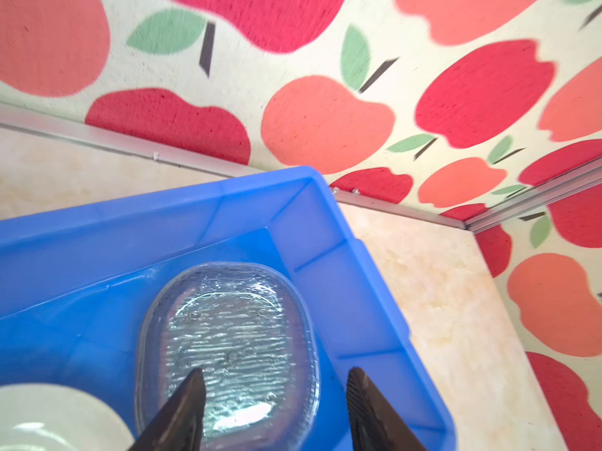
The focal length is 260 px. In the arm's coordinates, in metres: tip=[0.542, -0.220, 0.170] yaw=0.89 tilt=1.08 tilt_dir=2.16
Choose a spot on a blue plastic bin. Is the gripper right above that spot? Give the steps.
Blue plastic bin: pixel (31, 294)
Spot straight below the gripper: (184, 390)
Gap right in the image ≈ -0.108 m
Gap up in the image ≈ 0.049 m
Image right, in the arm's axes = (cos(yaw), sin(yaw)) = (cos(0.89), sin(0.89)) = (0.629, 0.777)
Image up, in the arm's axes = (-sin(yaw), cos(yaw)) = (-0.777, 0.629)
Move = gap right × image right + gap up × image up = -0.108 × (0.629, 0.777) + 0.049 × (-0.777, 0.629) = (-0.106, -0.053) m
Goal = tip + move = (0.542, -0.220) + (-0.106, -0.053) = (0.436, -0.273) m
Distance to move = √((-0.106)² + (-0.053)²) = 0.119 m
Lined up (within 0.02 m)? 0.119 ≥ 0.02, so no
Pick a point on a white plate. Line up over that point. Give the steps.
White plate: pixel (18, 425)
Spot straight below the gripper: (184, 390)
Gap right in the image ≈ -0.092 m
Gap up in the image ≈ -0.017 m
Image right, in the arm's axes = (cos(yaw), sin(yaw)) = (cos(0.89), sin(0.89)) = (0.629, 0.777)
Image up, in the arm's axes = (-sin(yaw), cos(yaw)) = (-0.777, 0.629)
Move = gap right × image right + gap up × image up = -0.092 × (0.629, 0.777) + (-0.017) × (-0.777, 0.629) = (-0.045, -0.082) m
Goal = tip + move = (0.542, -0.220) + (-0.045, -0.082) = (0.497, -0.302) m
Distance to move = √((-0.045)² + (-0.082)²) = 0.094 m
Lined up before the move (within 0.02 m)? 0.094 ≥ 0.02, so no
